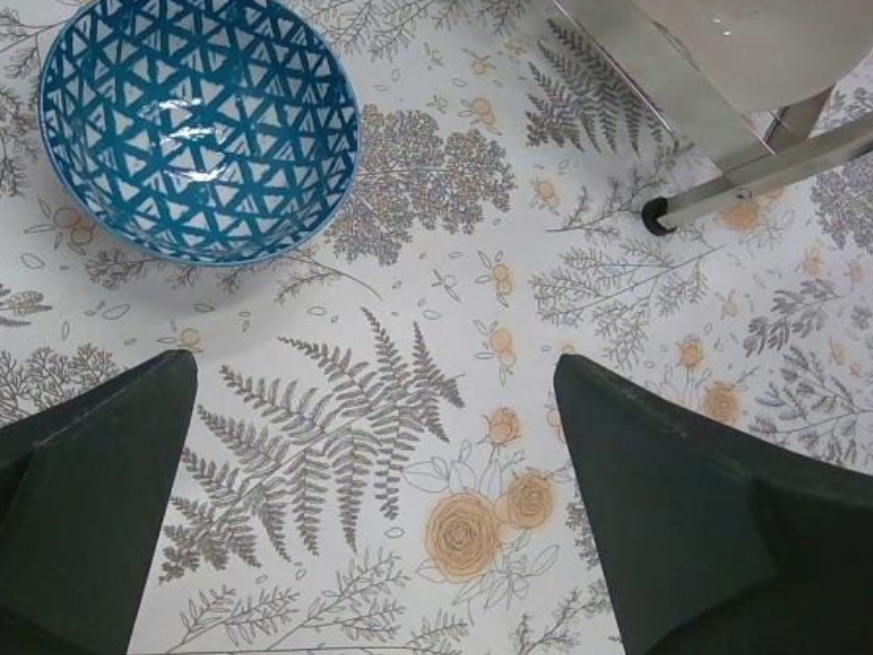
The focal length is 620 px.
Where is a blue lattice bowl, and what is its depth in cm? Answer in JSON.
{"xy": [197, 112], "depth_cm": 27.6}
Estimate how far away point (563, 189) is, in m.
0.358
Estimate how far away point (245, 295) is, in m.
0.281
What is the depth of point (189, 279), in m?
0.274
